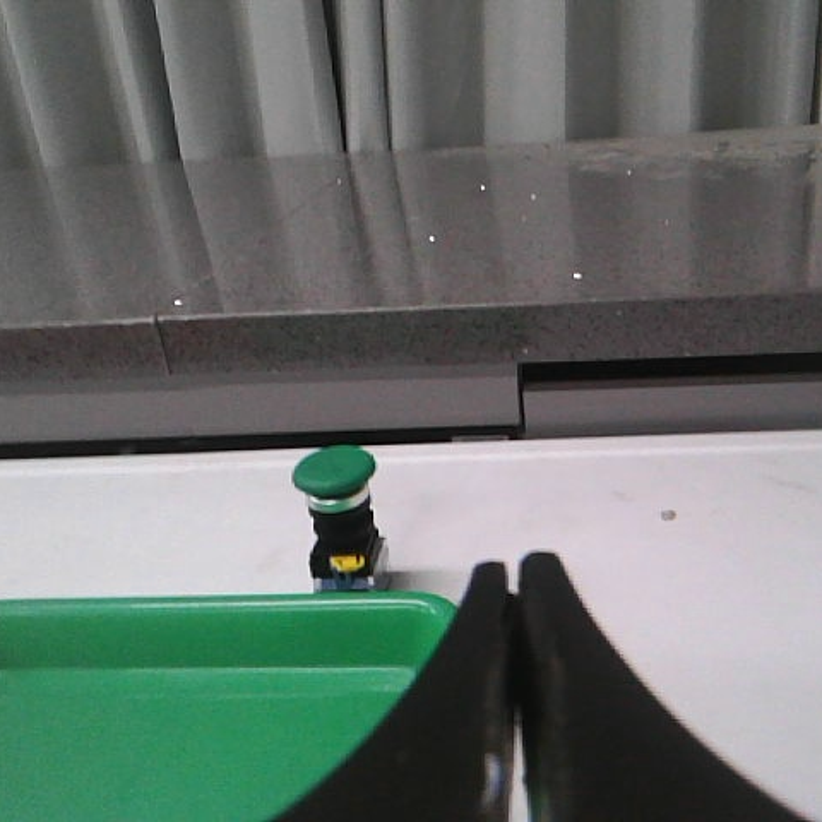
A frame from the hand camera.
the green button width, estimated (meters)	0.04
